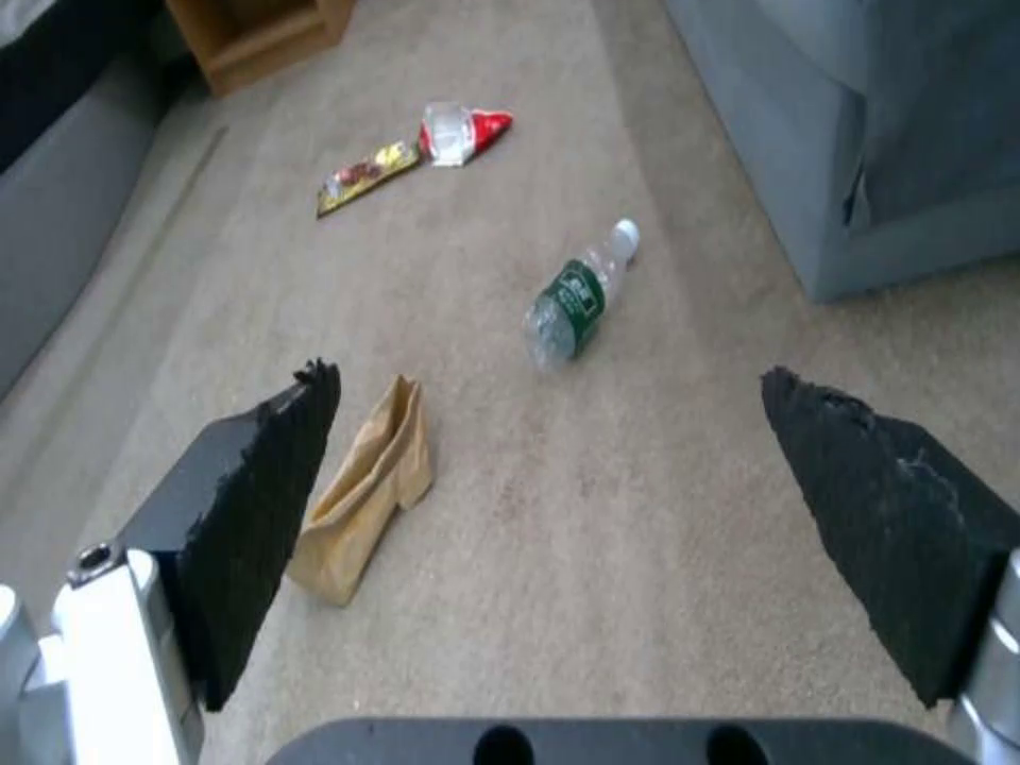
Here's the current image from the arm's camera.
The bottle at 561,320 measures 58 millimeters across.
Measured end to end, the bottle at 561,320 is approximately 178 millimeters.
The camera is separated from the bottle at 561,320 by 534 millimeters.
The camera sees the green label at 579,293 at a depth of 543 millimeters.
